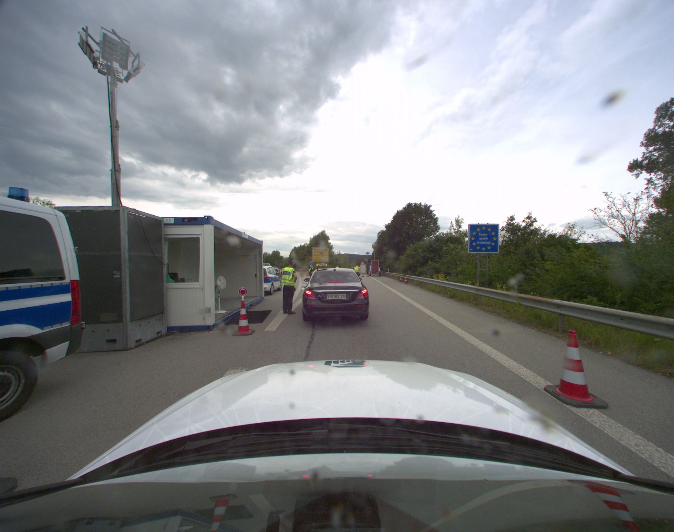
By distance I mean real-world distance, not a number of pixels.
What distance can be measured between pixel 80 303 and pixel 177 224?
3166 mm

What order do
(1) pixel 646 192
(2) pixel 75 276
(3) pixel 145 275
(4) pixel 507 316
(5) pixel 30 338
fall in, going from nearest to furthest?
(5) pixel 30 338 < (2) pixel 75 276 < (3) pixel 145 275 < (4) pixel 507 316 < (1) pixel 646 192

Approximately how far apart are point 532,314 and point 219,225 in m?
8.66

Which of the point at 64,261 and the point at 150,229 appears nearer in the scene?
the point at 64,261

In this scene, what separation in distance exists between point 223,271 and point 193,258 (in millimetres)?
2066

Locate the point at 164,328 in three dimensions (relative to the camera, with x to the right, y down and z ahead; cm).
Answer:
(-417, 148, 592)

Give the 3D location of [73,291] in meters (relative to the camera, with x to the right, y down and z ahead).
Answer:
(-3.46, 0.34, 3.25)

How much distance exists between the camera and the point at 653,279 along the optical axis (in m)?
6.07

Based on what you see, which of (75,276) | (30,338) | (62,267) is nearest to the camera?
(30,338)

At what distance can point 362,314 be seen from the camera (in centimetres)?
683

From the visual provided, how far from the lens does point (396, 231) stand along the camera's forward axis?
4199cm

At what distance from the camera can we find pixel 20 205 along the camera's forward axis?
2809mm

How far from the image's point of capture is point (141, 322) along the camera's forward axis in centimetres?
513

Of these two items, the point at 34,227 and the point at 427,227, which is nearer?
the point at 34,227

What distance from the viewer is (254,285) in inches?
478

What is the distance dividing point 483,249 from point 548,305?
743 centimetres

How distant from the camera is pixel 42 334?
287cm

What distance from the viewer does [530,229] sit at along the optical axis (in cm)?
1347

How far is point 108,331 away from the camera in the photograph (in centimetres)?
473

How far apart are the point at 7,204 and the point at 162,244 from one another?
3.40 metres

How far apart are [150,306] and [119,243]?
5.13ft

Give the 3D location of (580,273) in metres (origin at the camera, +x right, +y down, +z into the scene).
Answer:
(7.33, 0.27, 7.73)

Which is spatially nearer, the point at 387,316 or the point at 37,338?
the point at 37,338
